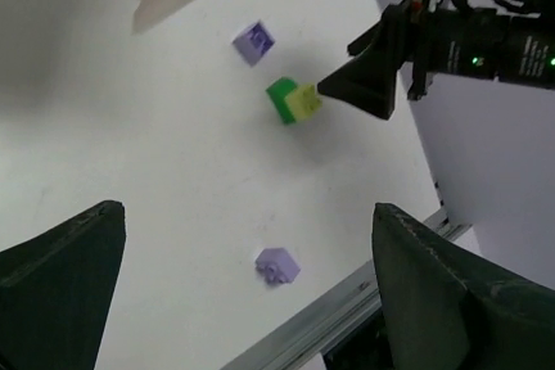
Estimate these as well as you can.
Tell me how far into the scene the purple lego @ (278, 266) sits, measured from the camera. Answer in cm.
50.2 cm.

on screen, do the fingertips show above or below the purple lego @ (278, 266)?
Above.

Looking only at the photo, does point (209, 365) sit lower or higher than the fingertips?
Lower.

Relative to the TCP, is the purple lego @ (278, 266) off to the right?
Yep.

